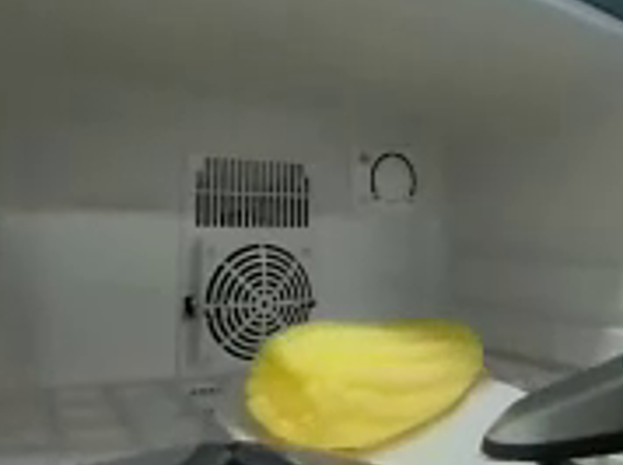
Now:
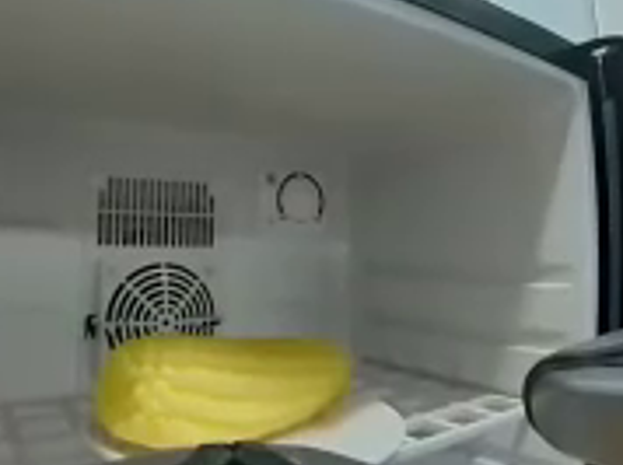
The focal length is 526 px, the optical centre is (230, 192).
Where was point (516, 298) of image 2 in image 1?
[618, 281]
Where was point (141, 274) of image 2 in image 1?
[240, 255]
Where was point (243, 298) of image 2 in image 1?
[339, 280]
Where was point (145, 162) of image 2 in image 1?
[241, 142]
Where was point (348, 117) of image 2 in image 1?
[449, 95]
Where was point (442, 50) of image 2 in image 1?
[562, 27]
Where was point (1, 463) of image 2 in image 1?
[115, 446]
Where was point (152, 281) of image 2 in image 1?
[251, 262]
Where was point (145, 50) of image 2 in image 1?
[264, 27]
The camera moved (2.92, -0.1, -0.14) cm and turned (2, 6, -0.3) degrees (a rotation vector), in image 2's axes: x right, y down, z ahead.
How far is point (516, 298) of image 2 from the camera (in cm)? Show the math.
Match in image 1: (618, 281)
Lens distortion: too large to triangulate
Estimated depth: about 30.7 cm
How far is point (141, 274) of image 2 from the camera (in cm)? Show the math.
Match in image 1: (240, 255)
Lens distortion: small
Without the rotation = (240, 255) rotated by (-2, -6, 0.3) degrees = (184, 274)
Shift in x = 184 - 141 = 43 px
Pixels from centre = 184 - 230 = -46 px
Depth = (focal length * move right - pixels from centre * move ahead) / shift = (526 * 2.92 - (-46) * (-0.14)) / 43 = (1535.92 - 6.44) / 43 = 1529.48 / 43 = 35.6 cm
